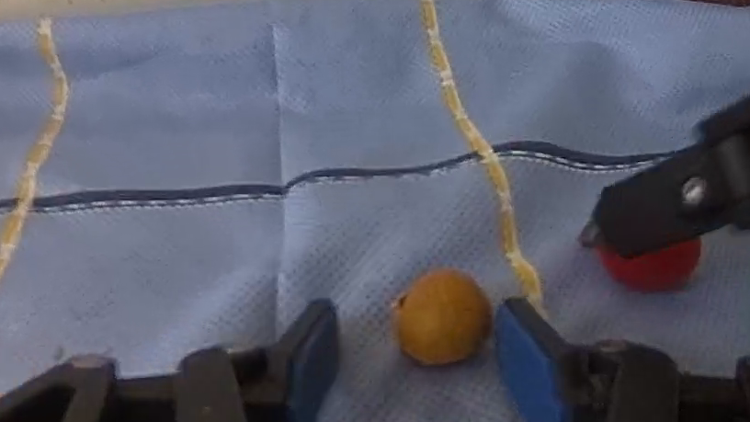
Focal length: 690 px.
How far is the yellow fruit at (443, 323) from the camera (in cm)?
16.3
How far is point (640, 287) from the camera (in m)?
0.187
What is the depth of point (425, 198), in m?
0.211
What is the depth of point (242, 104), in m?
0.249
